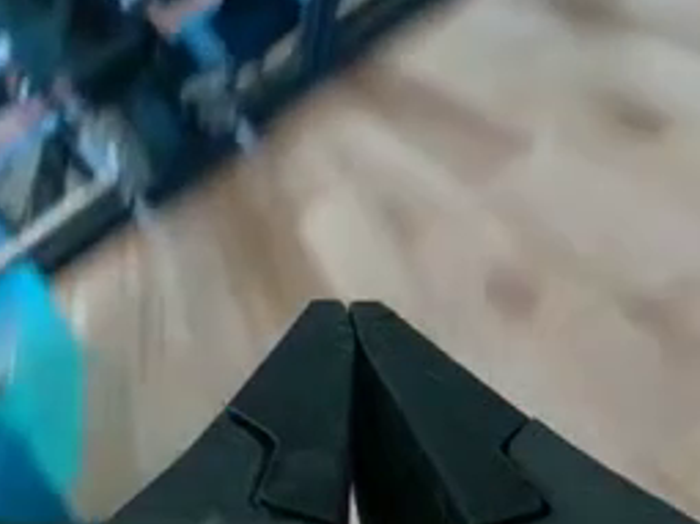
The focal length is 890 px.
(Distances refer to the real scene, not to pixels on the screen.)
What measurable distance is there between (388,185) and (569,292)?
18.9cm

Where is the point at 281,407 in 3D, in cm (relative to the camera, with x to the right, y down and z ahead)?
(-0.6, 1.2, 7.7)

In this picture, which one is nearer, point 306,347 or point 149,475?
point 306,347

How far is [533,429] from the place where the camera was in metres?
0.076

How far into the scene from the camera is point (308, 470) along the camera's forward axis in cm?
6.7

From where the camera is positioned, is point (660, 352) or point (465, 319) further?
point (465, 319)

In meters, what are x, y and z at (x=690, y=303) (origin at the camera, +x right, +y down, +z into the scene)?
(0.124, 0.015, 0.339)

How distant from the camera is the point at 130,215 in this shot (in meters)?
0.767

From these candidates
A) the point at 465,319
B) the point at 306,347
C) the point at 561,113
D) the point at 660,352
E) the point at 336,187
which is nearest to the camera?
the point at 306,347

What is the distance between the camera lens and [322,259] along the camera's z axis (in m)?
0.522

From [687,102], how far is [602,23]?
0.441ft

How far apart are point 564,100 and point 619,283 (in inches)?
6.66

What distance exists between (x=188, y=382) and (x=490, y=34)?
32.7 centimetres

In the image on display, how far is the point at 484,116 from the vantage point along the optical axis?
541 mm

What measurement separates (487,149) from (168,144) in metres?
0.334

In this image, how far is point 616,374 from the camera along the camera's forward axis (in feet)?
1.089

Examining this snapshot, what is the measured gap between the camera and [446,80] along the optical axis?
2.014 ft

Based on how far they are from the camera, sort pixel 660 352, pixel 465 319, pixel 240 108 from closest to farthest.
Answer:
pixel 660 352 < pixel 465 319 < pixel 240 108

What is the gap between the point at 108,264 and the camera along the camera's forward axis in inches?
28.39

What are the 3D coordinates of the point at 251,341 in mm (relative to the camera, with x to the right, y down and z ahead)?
(-56, 44, 495)

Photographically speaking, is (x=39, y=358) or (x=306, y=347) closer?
(x=306, y=347)

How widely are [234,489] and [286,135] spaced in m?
0.660

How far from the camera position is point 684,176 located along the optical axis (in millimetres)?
394
